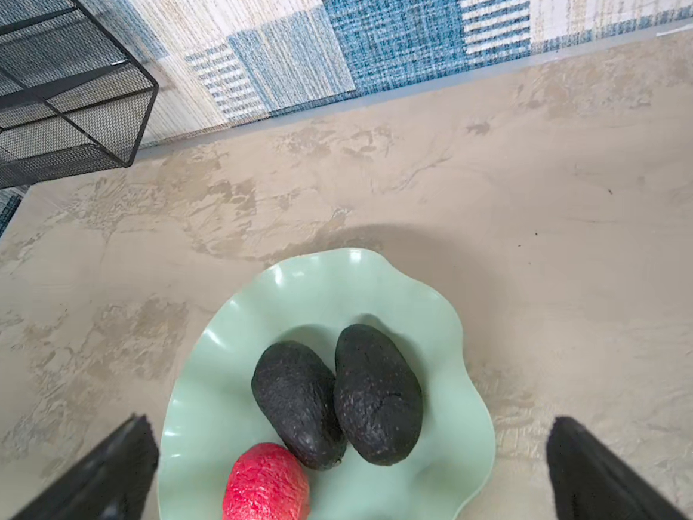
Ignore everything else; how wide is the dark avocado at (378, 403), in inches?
2.3 inches
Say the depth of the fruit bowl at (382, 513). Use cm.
27.1 centimetres
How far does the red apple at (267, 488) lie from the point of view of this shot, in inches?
10.0 inches
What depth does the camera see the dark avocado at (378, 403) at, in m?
0.251 metres
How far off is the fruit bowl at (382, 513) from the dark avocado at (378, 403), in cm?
8.0 centimetres
